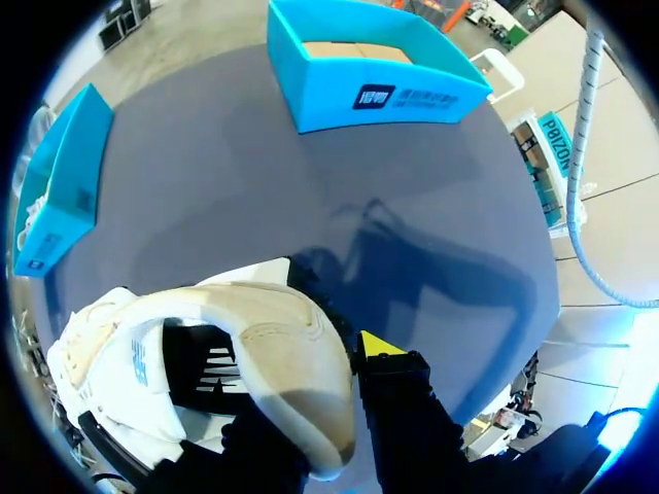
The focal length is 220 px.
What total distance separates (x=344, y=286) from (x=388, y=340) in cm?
10.2

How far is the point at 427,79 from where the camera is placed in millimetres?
223

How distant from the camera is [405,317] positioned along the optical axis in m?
0.30

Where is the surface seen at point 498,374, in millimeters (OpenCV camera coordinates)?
(352, 275, 341)

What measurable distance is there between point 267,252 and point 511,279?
1.583ft

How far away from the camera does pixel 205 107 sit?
0.26 m

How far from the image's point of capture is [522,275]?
0.39 m

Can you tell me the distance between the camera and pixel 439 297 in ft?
1.03

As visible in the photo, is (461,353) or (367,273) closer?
(367,273)

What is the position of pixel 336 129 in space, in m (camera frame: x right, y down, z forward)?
(-0.012, -0.199, 0.308)

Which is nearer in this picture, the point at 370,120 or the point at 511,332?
the point at 370,120

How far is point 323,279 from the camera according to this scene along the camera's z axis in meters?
0.28

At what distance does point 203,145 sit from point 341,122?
0.723 feet

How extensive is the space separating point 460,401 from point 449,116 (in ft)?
1.91

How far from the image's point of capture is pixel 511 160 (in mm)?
438

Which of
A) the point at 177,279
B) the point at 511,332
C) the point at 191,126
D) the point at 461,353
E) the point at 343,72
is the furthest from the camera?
the point at 511,332

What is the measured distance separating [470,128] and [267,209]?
0.50 meters

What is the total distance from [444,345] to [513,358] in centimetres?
26.8

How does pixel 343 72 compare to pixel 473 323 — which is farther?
pixel 473 323

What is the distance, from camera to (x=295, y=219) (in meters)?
0.28

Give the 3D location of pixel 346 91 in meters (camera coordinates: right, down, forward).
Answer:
(0.003, -0.209, 0.223)

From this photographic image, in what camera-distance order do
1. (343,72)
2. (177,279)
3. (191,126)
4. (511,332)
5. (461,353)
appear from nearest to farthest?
(343,72) < (177,279) < (191,126) < (461,353) < (511,332)

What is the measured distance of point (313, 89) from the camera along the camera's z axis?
0.20m
